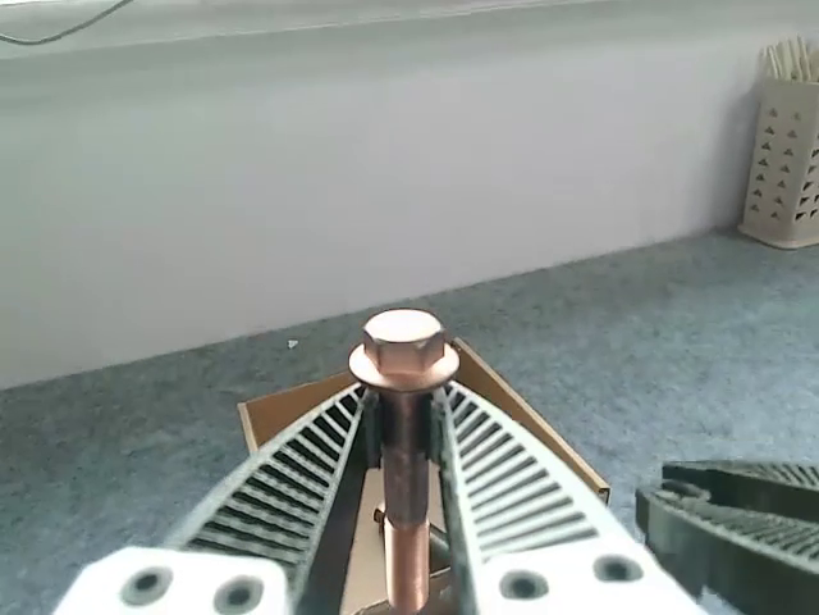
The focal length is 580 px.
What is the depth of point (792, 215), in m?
0.588
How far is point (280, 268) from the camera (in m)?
0.505
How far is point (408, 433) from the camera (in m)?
0.125
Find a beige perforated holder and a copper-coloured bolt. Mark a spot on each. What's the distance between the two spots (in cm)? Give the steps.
Beige perforated holder: at (783, 153), depth ≈ 58.1 cm
Copper-coloured bolt: at (403, 344), depth ≈ 11.7 cm
Difference across the image ≈ 41.1 cm
Depth difference = 58.1 − 11.7 = 46.4 cm
Total distance = √(difference across the image² + depth difference²) = √(41.1² + 46.4²) = 62.0 cm
